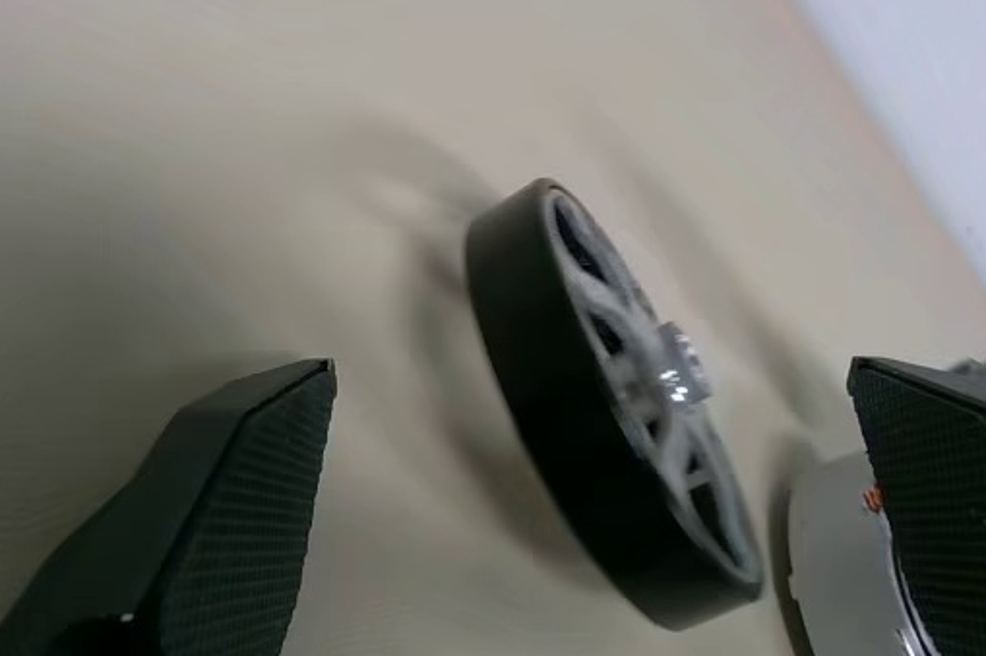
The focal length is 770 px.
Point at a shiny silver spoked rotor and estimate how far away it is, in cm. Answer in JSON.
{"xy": [622, 409], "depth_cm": 10.7}
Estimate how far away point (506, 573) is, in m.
0.126
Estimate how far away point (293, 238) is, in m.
0.128
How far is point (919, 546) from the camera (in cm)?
8.5
